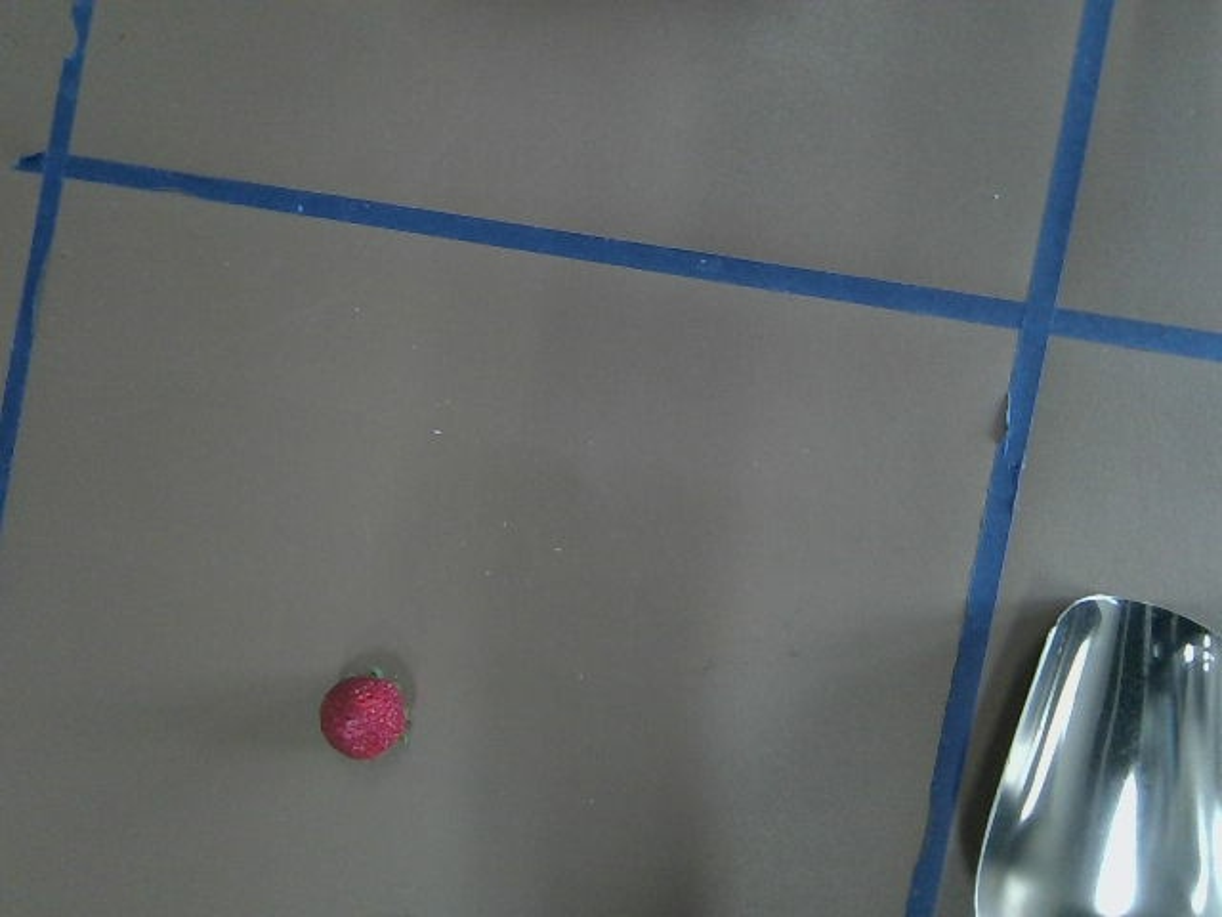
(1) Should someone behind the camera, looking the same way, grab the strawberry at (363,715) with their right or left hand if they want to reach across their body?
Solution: right
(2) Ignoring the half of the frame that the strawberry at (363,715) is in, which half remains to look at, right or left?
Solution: right
